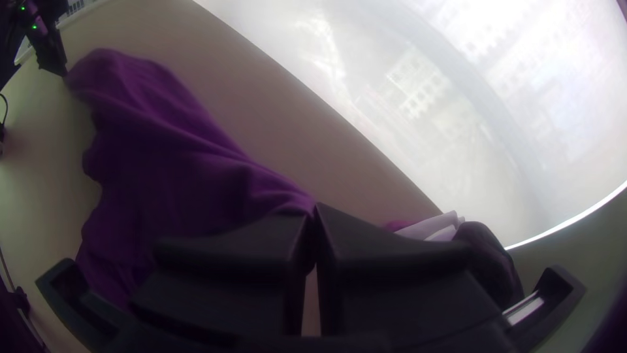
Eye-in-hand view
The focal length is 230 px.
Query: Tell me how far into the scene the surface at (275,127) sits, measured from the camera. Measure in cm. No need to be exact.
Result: Roughly 36cm
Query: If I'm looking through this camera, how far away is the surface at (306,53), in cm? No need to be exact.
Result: Roughly 61cm
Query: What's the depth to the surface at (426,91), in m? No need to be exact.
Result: Roughly 0.49m
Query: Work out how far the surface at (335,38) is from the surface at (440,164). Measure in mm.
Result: Roughly 450mm
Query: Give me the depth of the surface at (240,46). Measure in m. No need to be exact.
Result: Roughly 0.42m
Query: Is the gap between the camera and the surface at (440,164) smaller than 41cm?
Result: No
